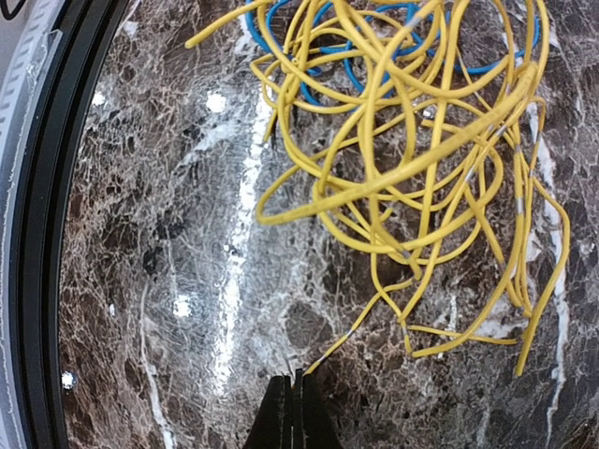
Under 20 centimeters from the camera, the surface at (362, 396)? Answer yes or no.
yes

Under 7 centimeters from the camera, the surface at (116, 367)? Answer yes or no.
no

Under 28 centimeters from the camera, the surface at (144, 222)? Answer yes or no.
yes

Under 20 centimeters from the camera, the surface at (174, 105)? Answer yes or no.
yes

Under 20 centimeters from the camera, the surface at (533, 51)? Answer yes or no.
yes

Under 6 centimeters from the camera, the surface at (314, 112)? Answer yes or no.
no

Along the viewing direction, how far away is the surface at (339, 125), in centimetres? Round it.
about 11 centimeters

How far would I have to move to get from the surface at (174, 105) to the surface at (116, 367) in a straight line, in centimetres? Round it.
about 12 centimeters

